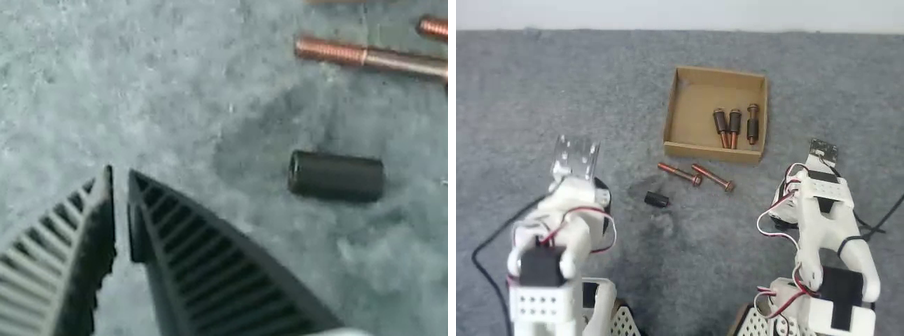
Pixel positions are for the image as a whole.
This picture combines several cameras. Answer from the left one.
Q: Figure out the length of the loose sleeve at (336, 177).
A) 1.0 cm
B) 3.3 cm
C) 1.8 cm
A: B
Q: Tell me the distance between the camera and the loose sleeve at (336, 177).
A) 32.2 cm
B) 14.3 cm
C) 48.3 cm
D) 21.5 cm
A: D
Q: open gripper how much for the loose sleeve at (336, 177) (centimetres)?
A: 1.7 cm
